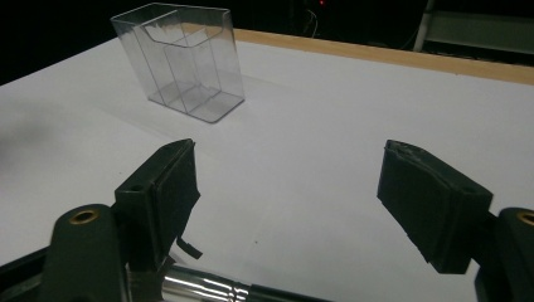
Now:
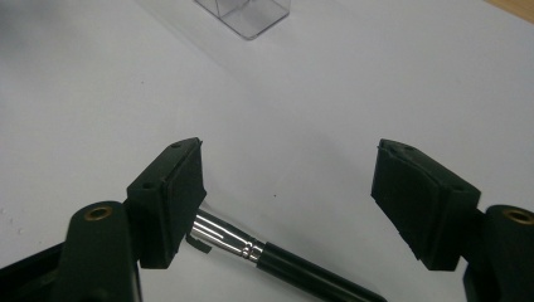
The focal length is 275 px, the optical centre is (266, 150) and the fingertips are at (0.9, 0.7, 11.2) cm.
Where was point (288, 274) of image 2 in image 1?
out of view
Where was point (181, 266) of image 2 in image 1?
out of view
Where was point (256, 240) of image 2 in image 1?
[240, 284]
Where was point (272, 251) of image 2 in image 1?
[260, 291]
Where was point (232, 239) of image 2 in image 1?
[214, 287]
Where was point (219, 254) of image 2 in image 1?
out of view
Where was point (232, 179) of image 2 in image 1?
[209, 233]
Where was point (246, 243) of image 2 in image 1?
[230, 288]
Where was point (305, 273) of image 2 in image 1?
out of view
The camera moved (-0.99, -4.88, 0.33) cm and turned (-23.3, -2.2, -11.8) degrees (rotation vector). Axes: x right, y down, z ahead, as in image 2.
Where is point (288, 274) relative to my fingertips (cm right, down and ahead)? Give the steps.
Match in image 1: out of view, so can't triangulate
Depth: about 15.5 cm
Right of the camera = (x - centre x) * depth / focal length = (288 - 266) * 15.5 / 275 = 1.2 cm
Down from the camera = (y - centre y) * depth / focal length = (274 - 150) * 15.5 / 275 = 7.0 cm
Offset = (right, down, depth) - fingertips = (1.2, 7.0, 15.5) - (0.9, 0.7, 11.2) = (0.3, 6.3, 4.3) cm
Between the fingers? no
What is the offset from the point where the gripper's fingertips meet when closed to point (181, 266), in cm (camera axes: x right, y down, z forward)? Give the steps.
Match in image 1: out of view, so can't triangulate
Depth: about 17.3 cm
Right of the camera = (x - centre x) * depth / focal length = (181 - 266) * 17.3 / 275 = -5.3 cm
Down from the camera = (y - centre y) * depth / focal length = (266 - 150) * 17.3 / 275 = 7.3 cm
Offset = (right, down, depth) - fingertips = (-5.3, 7.3, 17.3) - (0.9, 0.7, 11.2) = (-6.2, 6.6, 6.1) cm
Between the fingers? no
